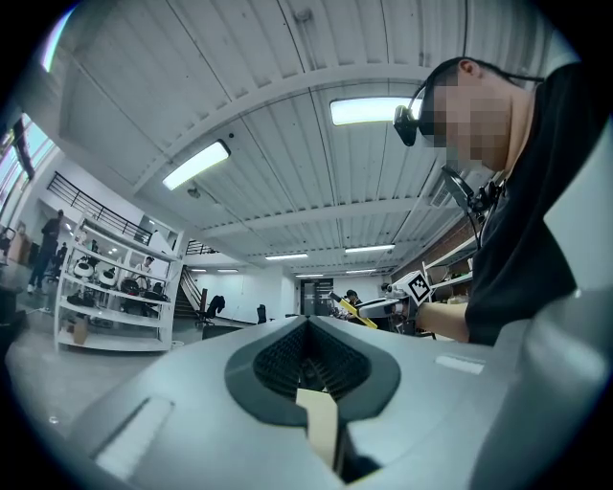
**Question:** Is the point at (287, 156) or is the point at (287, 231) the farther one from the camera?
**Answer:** the point at (287, 231)

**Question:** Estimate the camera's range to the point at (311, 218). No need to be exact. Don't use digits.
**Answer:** two hundred fifty-nine centimetres

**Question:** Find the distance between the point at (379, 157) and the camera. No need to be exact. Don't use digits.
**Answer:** one hundred fifty-five centimetres

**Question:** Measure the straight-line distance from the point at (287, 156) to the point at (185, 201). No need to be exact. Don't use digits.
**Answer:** two hundred twenty-eight centimetres

